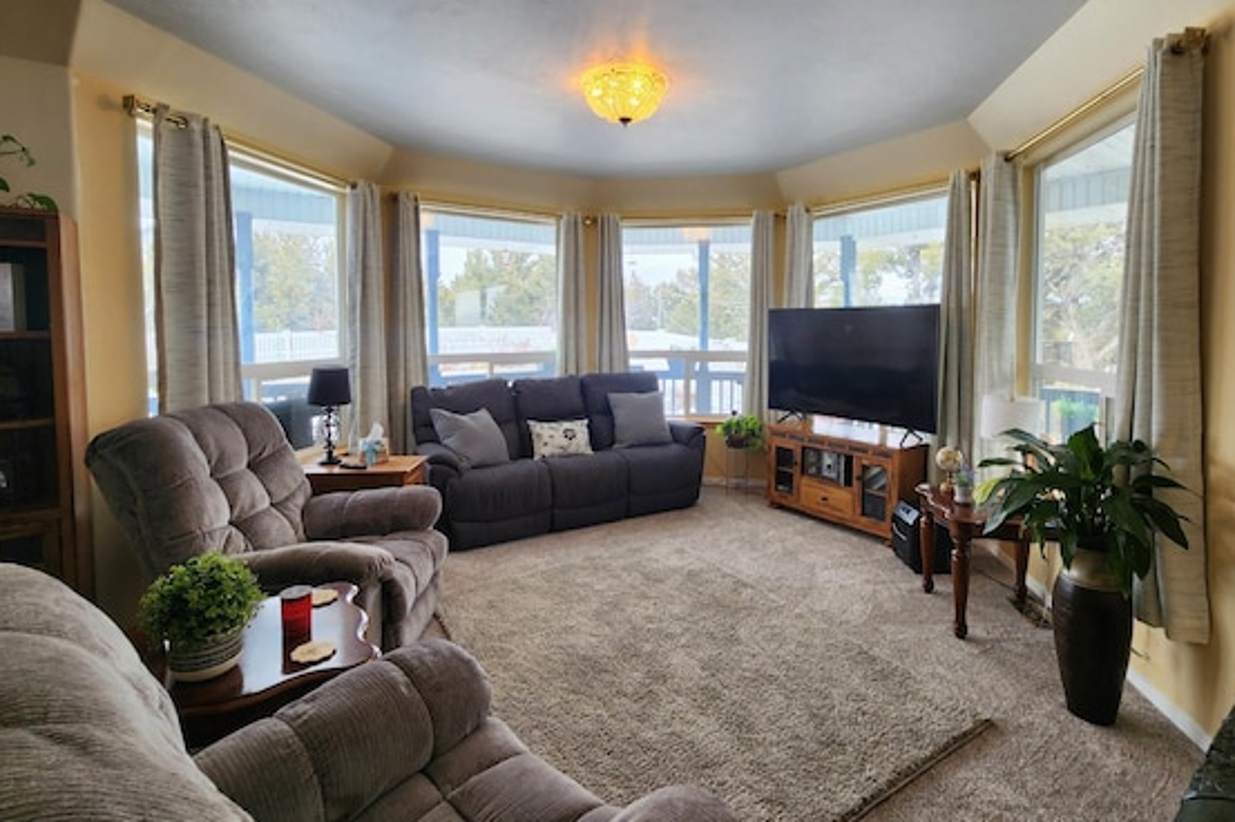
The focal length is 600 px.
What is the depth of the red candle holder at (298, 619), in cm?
170.2
